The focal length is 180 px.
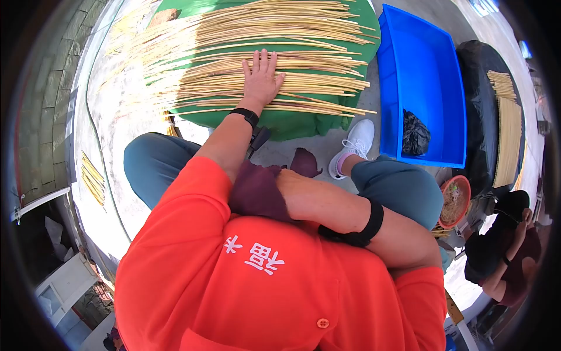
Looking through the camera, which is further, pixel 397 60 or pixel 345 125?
pixel 345 125

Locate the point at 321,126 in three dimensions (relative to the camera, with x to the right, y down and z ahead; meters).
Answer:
(0.150, -0.173, 0.645)

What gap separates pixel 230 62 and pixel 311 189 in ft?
1.41

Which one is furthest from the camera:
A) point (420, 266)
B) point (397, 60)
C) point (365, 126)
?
point (365, 126)

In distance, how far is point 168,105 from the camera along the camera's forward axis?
46.2cm

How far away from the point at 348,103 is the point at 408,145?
0.951ft

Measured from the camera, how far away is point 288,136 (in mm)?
659

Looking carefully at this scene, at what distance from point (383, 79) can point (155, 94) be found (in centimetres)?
84.8

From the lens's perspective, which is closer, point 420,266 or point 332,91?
point 420,266

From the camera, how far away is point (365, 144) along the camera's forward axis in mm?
611

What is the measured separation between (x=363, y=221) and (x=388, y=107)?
22.73 inches

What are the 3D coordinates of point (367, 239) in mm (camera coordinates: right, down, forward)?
(112, 86, 205)

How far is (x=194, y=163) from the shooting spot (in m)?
0.24

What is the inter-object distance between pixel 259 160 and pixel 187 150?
1.218 feet

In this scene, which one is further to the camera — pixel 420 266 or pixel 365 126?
pixel 365 126

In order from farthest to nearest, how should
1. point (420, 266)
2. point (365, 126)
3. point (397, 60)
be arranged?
point (365, 126) → point (397, 60) → point (420, 266)

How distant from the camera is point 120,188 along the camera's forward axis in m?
0.82

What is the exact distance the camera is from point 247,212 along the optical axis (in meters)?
0.23

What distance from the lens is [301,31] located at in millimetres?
395

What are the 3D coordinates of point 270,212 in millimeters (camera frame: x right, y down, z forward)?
(-14, 49, 221)

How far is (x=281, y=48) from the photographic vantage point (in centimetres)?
40.7

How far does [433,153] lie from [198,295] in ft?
3.00

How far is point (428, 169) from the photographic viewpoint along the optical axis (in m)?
0.67
